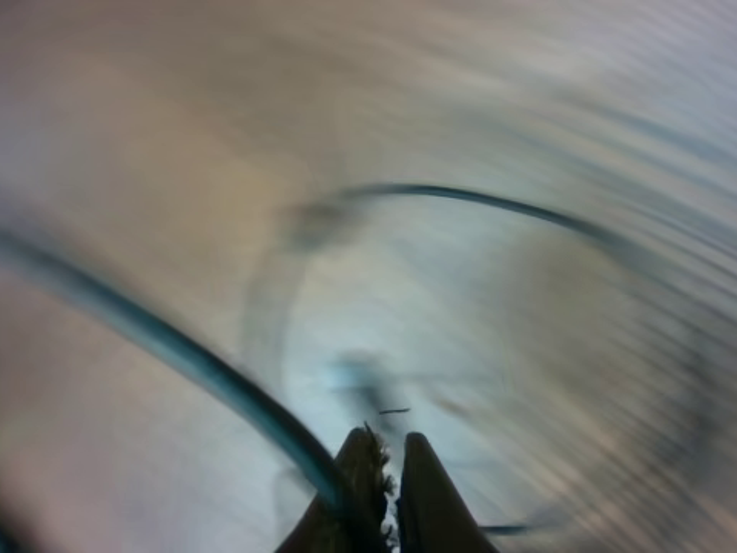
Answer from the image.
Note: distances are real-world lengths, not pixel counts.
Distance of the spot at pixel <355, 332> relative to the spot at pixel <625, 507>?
15.8 centimeters

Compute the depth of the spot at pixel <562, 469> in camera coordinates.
24.0 centimeters

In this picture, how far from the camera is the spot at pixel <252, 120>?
26.1 centimeters

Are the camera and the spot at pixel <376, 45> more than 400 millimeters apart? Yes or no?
No

